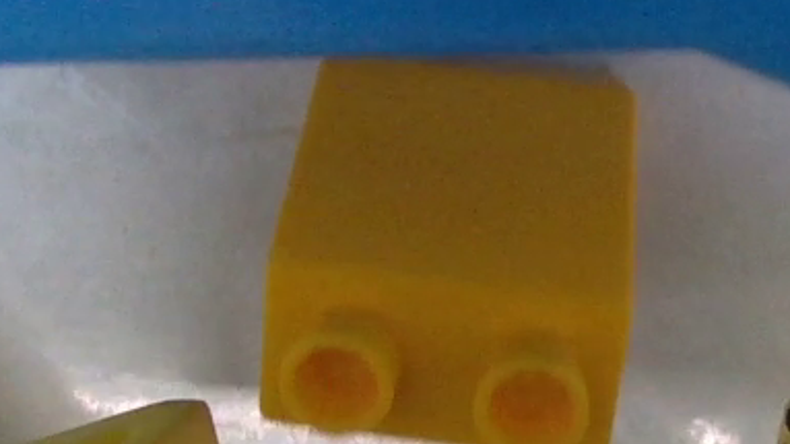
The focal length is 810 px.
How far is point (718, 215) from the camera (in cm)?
9.6
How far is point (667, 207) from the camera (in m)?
0.096
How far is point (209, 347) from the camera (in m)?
0.103
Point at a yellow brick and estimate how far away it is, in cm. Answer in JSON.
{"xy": [452, 236], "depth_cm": 7.3}
